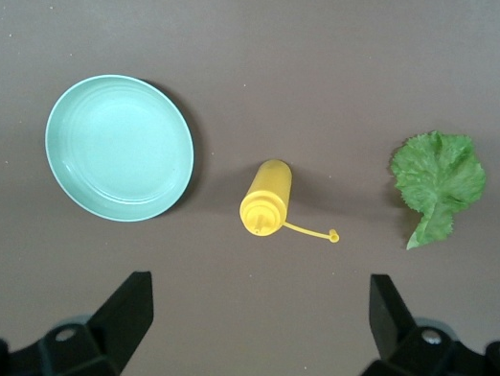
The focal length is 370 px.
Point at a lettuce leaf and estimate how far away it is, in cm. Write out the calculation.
Position in the image: (441, 176)
Edges: (429, 133), (450, 232)
Size in pixels = √((450 - 429)² + (232 - 133)²) = 101 px
True size ≈ 14.1 cm
Depth = focal length × true size / size in pixels = 370 × 14.1 / 101 = 51.7 cm
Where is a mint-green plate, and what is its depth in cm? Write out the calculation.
Position in the image: (119, 141)
Edges: (64, 93), (173, 202)
Size in pixels = √((173 - 64)² + (202 - 93)²) = 154 px
True size ≈ 19.7 cm
Depth = focal length × true size / size in pixels = 370 × 19.7 / 154 = 47.3 cm
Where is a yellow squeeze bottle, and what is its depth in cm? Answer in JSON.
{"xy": [263, 208], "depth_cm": 36.1}
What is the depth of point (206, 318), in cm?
56.6
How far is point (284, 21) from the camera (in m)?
0.463
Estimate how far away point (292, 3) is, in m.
0.458
